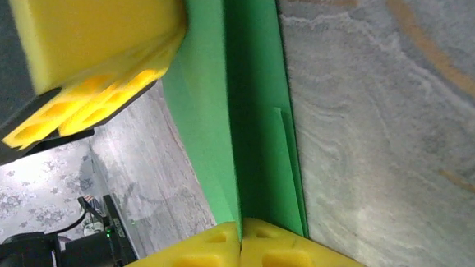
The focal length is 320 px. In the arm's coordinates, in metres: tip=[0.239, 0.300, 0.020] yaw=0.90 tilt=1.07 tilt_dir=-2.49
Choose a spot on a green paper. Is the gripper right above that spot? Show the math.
Green paper: at (232, 116)
Going straight down, the gripper lands at: (266, 227)
Gap right in the image ≈ -0.007 m
Gap up in the image ≈ 0.034 m
Image right, in the arm's axes = (cos(yaw), sin(yaw)) = (cos(0.90), sin(0.90)) = (0.622, 0.783)
Image up, in the arm's axes = (-sin(yaw), cos(yaw)) = (-0.783, 0.622)
Move = gap right · image right + gap up · image up = -0.007 · (0.622, 0.783) + 0.034 · (-0.783, 0.622) = (-0.031, 0.016) m
Goal = tip + move = (0.239, 0.300) + (-0.031, 0.016) = (0.208, 0.316) m
Length of the move = √((-0.031)² + 0.016²) = 0.035 m
Lined up (within 0.02 m)? 0.035 ≥ 0.02, so no
